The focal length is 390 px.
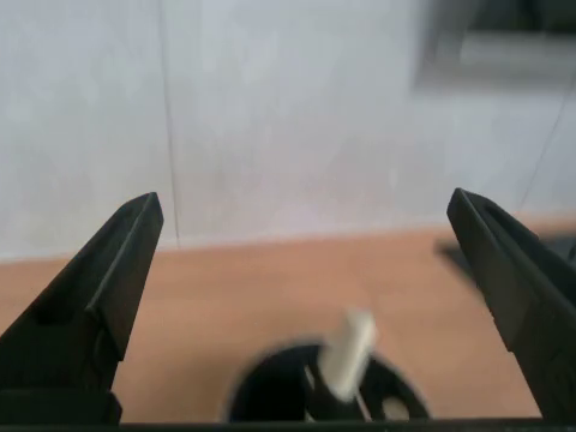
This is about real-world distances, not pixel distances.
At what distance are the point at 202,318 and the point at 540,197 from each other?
0.87 m

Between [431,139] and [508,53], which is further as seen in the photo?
[431,139]

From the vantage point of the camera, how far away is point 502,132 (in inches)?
33.26

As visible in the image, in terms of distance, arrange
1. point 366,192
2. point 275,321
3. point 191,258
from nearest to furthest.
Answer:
point 275,321 → point 191,258 → point 366,192

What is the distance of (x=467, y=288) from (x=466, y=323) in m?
0.10

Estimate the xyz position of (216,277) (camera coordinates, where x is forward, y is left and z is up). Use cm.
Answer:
(66.6, 12.3, -10.5)

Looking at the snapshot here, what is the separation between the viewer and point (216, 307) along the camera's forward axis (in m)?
0.60

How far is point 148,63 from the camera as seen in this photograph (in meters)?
0.59

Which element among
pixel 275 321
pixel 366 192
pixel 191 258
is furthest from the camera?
pixel 366 192

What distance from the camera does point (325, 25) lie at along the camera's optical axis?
63.8cm

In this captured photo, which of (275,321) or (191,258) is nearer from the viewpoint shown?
(275,321)

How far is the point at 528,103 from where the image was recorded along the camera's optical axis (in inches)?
32.57

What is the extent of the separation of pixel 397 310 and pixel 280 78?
436 millimetres

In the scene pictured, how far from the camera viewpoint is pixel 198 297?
617 mm

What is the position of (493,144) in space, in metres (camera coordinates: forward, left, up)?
(0.857, -0.444, 0.154)

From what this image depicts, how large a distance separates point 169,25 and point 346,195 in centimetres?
45.5

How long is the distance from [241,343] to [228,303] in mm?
87

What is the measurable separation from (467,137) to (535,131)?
0.541 feet

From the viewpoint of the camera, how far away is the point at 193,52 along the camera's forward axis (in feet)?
1.98

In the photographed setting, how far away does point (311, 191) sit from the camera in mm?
796

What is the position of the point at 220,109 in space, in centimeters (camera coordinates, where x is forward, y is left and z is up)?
(65.8, 11.5, 17.8)

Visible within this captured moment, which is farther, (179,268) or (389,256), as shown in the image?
(389,256)

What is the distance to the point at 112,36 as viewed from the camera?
561 mm
